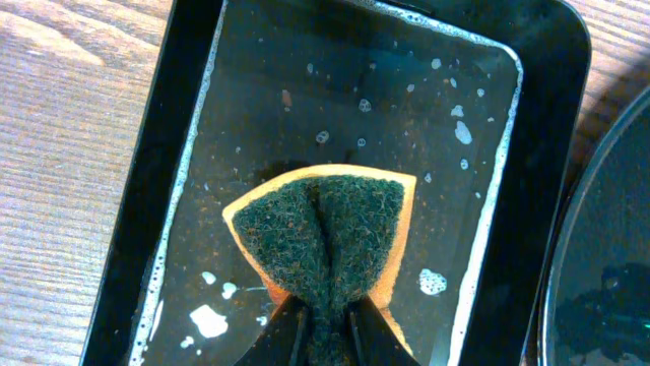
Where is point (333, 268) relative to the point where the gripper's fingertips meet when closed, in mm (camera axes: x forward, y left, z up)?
(-8, -2, 11)

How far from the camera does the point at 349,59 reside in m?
0.18

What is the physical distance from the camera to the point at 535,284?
0.16 meters

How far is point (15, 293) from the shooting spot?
0.16 m

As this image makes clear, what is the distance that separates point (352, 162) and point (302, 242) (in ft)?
0.31

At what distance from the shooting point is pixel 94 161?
16.4 centimetres

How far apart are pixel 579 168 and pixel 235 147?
20.6 centimetres

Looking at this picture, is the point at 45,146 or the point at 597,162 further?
the point at 597,162

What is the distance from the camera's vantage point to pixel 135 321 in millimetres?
160

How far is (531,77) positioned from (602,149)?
0.06m

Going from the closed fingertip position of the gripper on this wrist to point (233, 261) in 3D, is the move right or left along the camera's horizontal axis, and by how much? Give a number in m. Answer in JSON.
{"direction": "left", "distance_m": 0.048}

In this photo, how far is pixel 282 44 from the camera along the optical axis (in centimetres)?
17.3

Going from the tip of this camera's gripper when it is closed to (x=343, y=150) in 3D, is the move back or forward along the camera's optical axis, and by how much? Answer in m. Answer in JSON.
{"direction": "forward", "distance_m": 0.083}

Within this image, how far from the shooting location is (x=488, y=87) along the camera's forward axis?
19.0 centimetres

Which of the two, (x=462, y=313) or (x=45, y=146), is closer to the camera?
(x=45, y=146)

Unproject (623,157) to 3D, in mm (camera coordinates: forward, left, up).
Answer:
(201, -182, 16)

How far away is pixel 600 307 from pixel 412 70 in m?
0.18

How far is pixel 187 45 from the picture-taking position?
14.5cm

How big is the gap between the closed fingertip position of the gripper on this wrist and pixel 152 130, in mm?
96

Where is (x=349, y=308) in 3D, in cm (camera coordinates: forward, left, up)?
(7.9, -0.5, -3.0)

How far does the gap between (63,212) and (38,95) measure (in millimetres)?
59

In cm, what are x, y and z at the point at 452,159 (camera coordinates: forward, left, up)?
(18.7, -7.1, 1.4)

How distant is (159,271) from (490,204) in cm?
18.2

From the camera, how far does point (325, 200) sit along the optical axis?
0.10 meters
